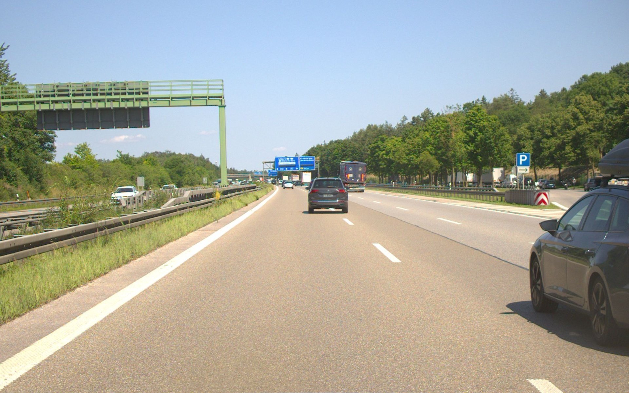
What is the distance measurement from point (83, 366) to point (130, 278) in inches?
346

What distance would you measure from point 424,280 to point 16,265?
21.7ft

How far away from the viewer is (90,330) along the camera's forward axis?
11.8m

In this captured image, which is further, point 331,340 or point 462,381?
point 331,340

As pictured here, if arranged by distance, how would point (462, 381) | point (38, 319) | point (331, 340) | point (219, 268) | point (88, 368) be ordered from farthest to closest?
point (219, 268)
point (38, 319)
point (331, 340)
point (88, 368)
point (462, 381)

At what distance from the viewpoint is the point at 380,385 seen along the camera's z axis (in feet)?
28.7

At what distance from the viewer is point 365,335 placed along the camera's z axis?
453 inches

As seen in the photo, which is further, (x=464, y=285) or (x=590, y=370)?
(x=464, y=285)

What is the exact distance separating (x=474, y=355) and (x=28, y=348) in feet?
13.6

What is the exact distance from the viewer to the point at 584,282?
10.7 meters

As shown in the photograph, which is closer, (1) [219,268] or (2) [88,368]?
(2) [88,368]

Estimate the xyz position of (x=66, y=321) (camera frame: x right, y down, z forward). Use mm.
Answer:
(-2760, 1434, 12565)

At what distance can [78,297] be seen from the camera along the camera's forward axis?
587 inches

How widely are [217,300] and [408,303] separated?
2.51 m

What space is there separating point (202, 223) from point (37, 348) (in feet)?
78.3

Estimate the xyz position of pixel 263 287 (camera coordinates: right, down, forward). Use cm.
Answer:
(-73, 140, 1666)

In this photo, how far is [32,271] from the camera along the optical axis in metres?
15.9

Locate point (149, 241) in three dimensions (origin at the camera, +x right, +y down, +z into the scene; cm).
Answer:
(-341, 103, 2352)

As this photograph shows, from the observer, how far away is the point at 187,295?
15.4m

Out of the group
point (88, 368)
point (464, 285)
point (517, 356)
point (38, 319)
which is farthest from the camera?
point (464, 285)

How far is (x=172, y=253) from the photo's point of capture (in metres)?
24.3

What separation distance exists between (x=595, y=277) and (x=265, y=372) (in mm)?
3303

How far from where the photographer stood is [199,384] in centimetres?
866
